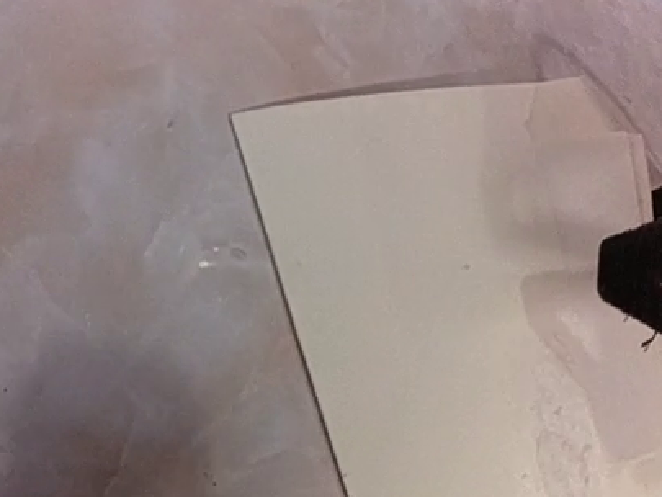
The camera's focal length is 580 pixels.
Give me the depth of the point at 144,349. (in centimetres)
I'd say 11.2 centimeters.
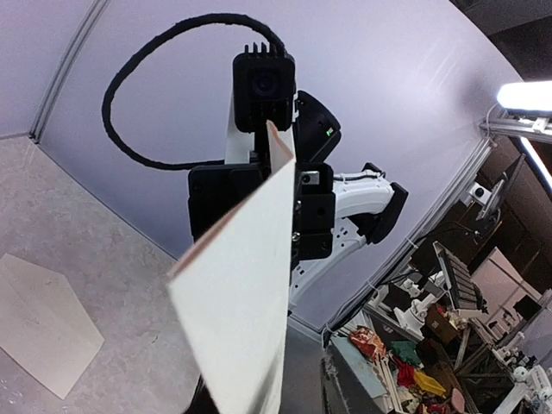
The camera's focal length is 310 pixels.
Give me the depth of the point at 504,183. (in centimetres)
I'd say 58.3 centimeters.
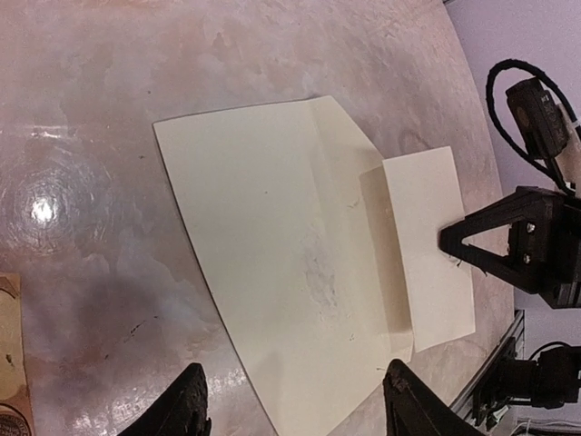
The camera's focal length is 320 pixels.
Give me the depth of the point at 314,179. (in centimetres)
I'd say 21.1 centimeters.
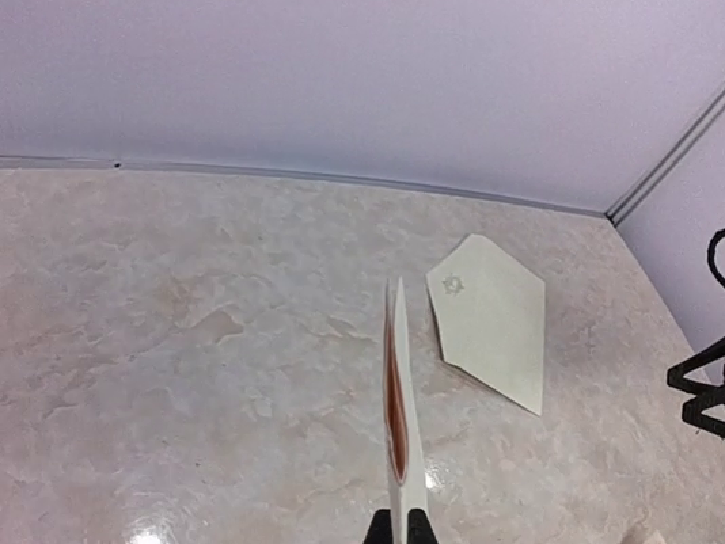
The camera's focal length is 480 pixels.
Give me the depth of the point at 106,497. (in centimetres)
I'd say 26.2 centimeters.
